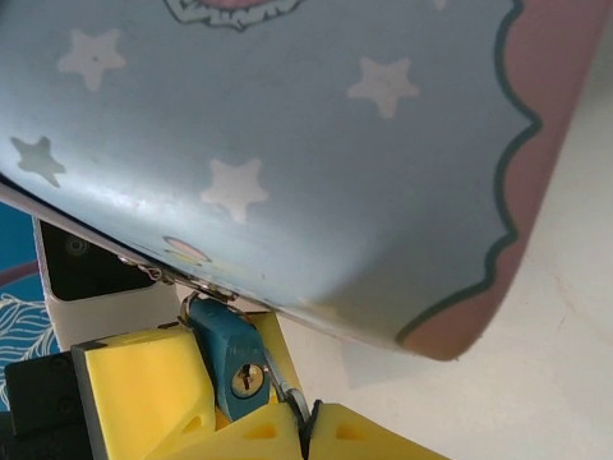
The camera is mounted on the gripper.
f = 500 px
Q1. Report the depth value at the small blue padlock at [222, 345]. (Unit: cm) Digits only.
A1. 11.1

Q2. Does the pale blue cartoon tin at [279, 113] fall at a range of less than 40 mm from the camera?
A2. Nope

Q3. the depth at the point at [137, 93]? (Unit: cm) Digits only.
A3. 6.4

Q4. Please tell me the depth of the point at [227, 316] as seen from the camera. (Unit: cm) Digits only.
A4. 11.9

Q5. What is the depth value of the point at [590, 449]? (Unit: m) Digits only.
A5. 0.171

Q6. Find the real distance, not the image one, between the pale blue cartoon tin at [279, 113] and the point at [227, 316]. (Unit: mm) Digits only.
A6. 69

